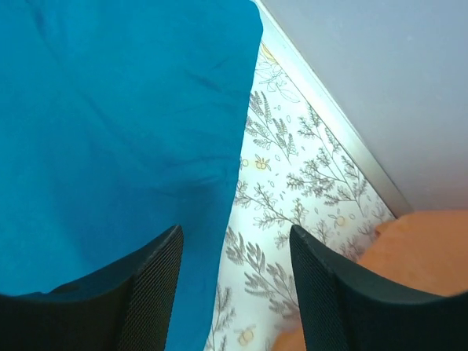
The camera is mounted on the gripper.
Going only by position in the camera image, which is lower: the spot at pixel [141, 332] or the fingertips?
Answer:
In the camera image, the spot at pixel [141, 332] appears lower than the fingertips.
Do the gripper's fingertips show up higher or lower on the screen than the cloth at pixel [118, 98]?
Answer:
The gripper's fingertips are lower in the image.
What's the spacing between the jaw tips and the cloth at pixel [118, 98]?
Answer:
I'd put it at 151 mm.
